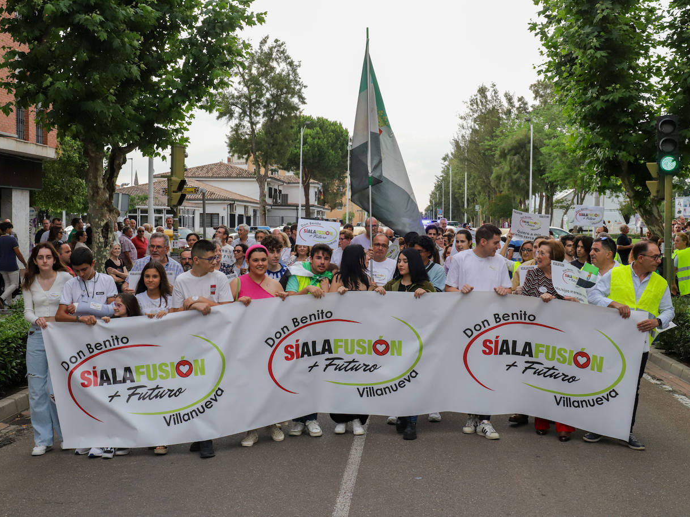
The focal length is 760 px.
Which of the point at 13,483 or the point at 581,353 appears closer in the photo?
the point at 13,483

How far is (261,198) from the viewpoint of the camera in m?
59.2

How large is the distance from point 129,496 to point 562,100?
50.6ft

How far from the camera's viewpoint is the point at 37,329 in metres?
6.41

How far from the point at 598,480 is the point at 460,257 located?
2505mm

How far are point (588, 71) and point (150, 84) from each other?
9.37 m

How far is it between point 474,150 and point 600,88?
192 feet

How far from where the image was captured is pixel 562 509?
4.99 metres

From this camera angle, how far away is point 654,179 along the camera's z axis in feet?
55.4

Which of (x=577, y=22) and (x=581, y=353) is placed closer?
(x=581, y=353)

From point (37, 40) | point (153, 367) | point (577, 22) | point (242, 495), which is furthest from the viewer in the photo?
point (577, 22)

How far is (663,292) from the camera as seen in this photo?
21.5 feet

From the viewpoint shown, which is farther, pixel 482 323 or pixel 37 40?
pixel 37 40

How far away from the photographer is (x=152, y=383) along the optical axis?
21.0 ft

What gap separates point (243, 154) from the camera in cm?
6148

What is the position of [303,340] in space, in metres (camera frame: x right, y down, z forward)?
(-0.37, 0.73, 6.80)

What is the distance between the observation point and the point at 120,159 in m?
16.1

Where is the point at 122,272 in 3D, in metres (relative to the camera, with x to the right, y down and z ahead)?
(-3.26, 0.20, 11.14)

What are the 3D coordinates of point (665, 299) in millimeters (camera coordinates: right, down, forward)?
(2768, 354, 6587)

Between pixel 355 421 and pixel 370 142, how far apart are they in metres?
3.14

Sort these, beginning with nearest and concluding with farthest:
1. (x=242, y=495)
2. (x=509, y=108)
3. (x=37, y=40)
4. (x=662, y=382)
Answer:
(x=242, y=495) → (x=662, y=382) → (x=37, y=40) → (x=509, y=108)

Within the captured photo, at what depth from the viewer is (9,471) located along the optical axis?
19.5 feet

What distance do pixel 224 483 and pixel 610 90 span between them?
13.9 metres
